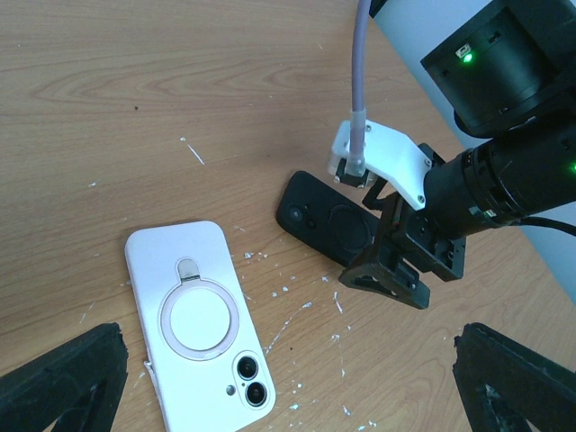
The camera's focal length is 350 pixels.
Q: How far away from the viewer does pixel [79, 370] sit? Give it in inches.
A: The depth of pixel [79, 370] is 3.0 in.
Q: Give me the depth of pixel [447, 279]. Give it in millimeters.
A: In camera coordinates, pixel [447, 279] has a depth of 261 mm.
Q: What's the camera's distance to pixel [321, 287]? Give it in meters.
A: Pixel [321, 287] lies at roughly 0.326 m from the camera.
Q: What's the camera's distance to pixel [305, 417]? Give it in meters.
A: From the viewpoint of this photo, pixel [305, 417] is 0.265 m away.
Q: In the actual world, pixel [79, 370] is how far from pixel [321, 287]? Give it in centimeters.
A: The estimated distance from pixel [321, 287] to pixel [79, 370] is 26.5 cm.
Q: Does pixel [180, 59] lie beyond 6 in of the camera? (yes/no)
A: yes
